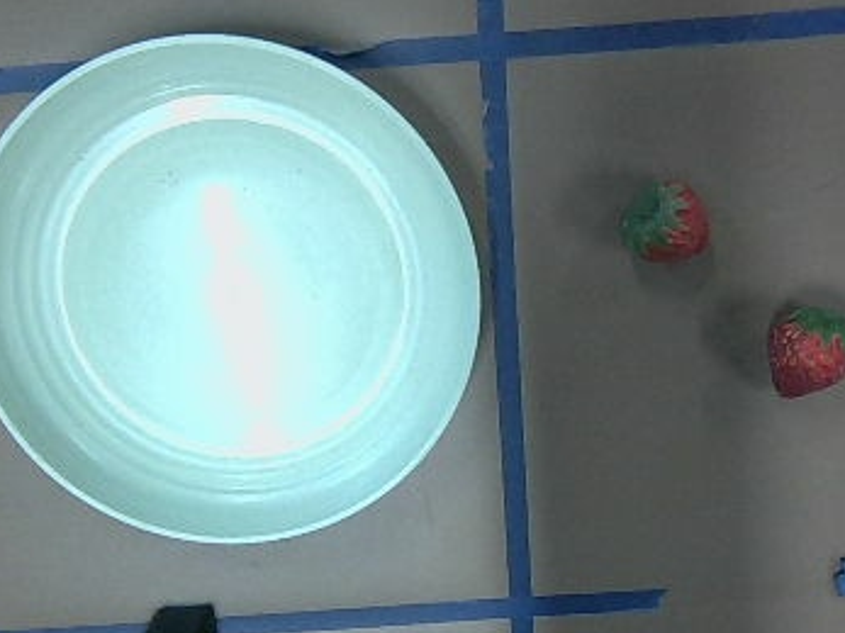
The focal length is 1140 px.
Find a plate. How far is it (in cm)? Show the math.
Position in the image: (222, 276)
Opposite edges: (219, 37), (219, 539)
Size in pixels = 539 - 37 = 502 px
True size: about 19.6 cm
Depth = focal length * true size / size in pixels = 1140 * 19.6 / 502 = 44.5 cm
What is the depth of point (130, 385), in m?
0.46
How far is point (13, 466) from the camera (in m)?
0.48
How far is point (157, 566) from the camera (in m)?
0.49
